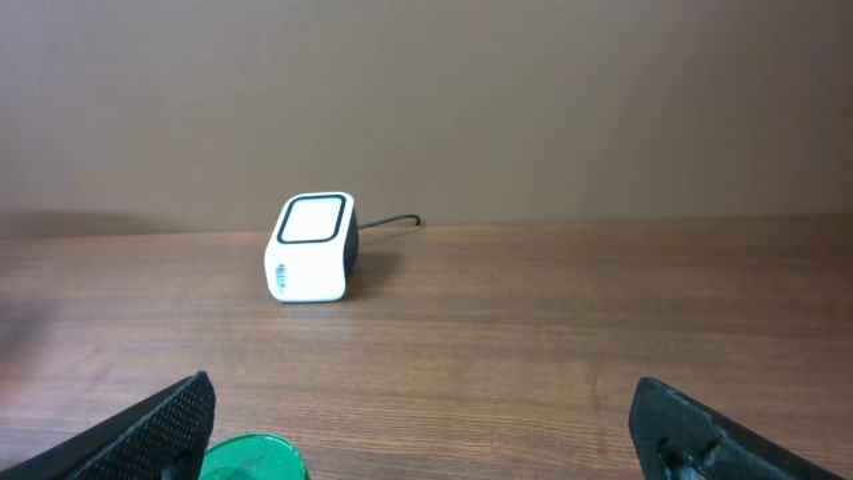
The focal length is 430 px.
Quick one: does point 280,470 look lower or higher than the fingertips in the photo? Lower.
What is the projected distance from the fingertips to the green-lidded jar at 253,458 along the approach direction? Approximately 7.3 cm.
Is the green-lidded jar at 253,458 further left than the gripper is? Yes
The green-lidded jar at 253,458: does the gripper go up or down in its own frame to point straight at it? Down.
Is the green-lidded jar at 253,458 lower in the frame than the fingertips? Yes.
